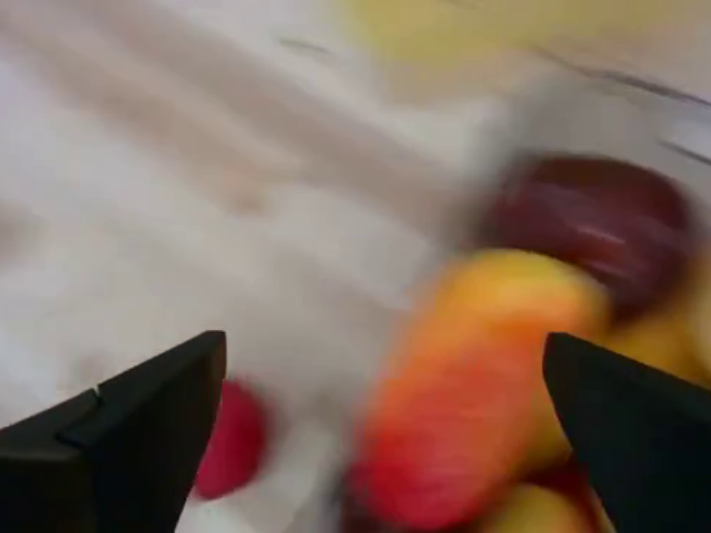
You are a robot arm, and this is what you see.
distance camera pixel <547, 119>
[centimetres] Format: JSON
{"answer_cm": 24.4}

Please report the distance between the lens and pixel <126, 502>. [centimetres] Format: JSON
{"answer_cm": 6.7}

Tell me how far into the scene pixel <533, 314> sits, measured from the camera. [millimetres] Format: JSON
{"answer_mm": 179}

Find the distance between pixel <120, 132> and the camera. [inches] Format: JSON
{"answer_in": 11.4}

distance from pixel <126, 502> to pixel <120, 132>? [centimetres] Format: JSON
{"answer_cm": 27.4}

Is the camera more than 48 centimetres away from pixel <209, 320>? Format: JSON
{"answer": false}

